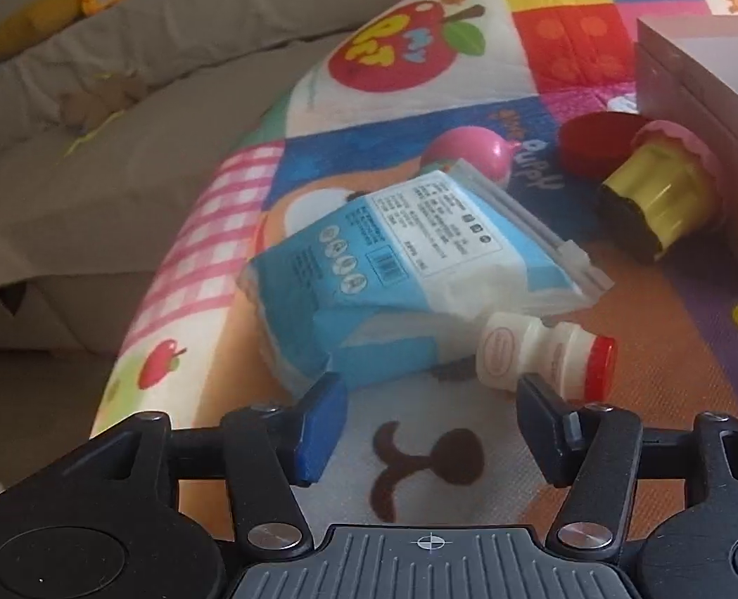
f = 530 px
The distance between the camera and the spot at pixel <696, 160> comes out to 17.2 cm.
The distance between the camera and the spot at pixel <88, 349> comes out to 108.5 cm.
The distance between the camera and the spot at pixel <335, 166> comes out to 35.2 cm.
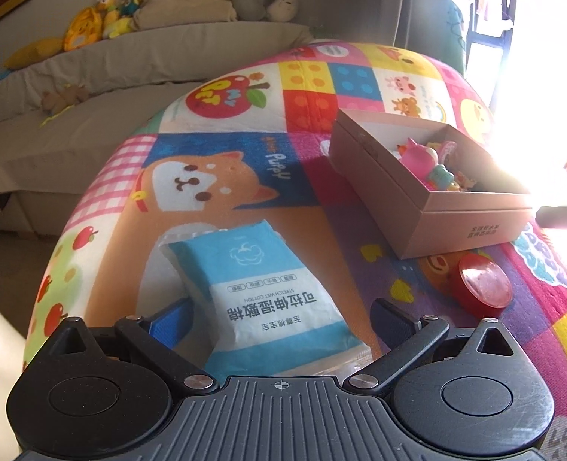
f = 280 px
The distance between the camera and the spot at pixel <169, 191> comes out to 27.5 cm.
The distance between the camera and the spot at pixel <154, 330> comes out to 9.6 cm.
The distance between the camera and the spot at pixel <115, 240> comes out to 21.4 cm.
